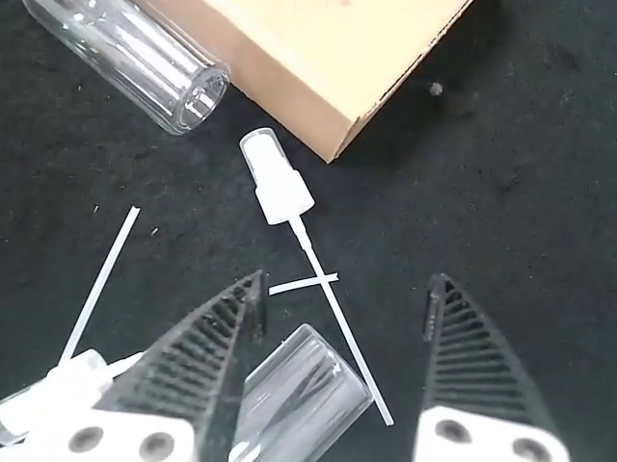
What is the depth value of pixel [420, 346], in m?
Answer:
About 0.203 m from the camera.
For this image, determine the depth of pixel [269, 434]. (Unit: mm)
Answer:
It's roughly 186 mm from the lens.
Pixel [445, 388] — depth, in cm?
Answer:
About 9.0 cm.
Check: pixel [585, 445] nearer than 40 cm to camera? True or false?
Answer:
true
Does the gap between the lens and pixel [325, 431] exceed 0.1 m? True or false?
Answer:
true
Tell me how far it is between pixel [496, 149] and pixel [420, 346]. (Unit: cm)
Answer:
Around 10.8 cm, point to point.
